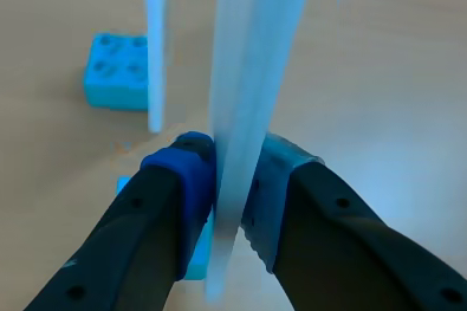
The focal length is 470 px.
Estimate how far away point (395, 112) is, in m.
0.241
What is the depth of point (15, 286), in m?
0.177
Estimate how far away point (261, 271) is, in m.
0.190
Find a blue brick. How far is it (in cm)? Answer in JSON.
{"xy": [116, 78], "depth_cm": 21.1}
